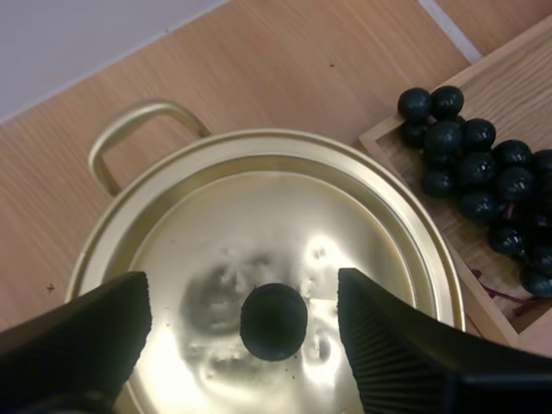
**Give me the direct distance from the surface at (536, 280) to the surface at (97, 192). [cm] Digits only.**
28.0

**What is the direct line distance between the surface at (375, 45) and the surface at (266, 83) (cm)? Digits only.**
9.0

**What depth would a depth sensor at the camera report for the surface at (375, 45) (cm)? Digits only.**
25.6

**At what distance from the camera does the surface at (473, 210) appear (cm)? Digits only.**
19.1

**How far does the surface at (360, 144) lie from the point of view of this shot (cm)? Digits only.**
21.7

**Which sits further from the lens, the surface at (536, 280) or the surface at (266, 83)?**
surface at (266, 83)

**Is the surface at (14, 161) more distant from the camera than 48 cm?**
no

